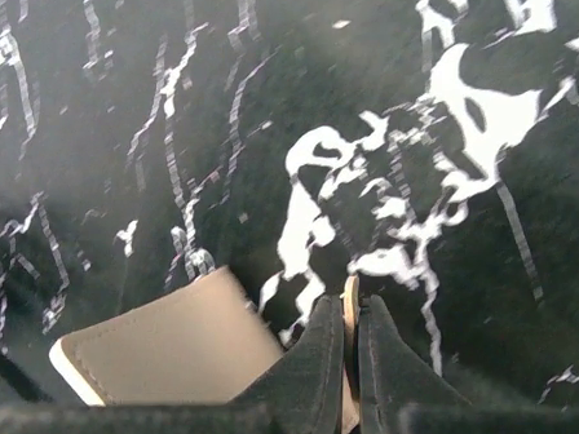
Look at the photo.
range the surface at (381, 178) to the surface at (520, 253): 4.2 cm.
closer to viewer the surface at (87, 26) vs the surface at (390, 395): The surface at (390, 395).
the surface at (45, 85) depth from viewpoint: 23.2 cm.
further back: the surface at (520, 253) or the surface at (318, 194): The surface at (318, 194).
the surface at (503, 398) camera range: 15.0 cm.
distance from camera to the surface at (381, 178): 15.4 cm.
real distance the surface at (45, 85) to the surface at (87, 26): 3.8 cm.
